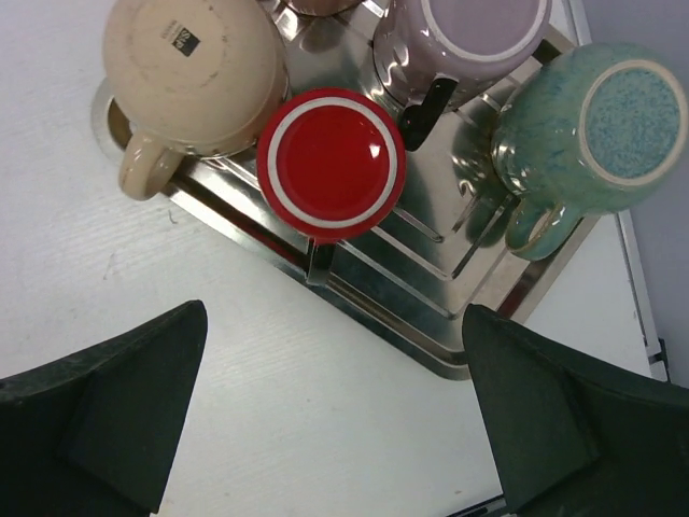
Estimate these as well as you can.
Tell me which way, left or right, the TCP should go for the metal tray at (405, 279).
right

Compute the lateral displacement of the tan mug at (197, 70) from the center of the fingertips.
70 millimetres to the left

how far r the fingers from the teal mug at (589, 137)
about 193 millimetres

Compute the distance along the gripper's forward axis from the finger tips to the tan mug at (197, 70).
about 126 millimetres

Given the gripper's current pointing direction, how far ahead of the fingertips is the metal tray?
about 118 millimetres

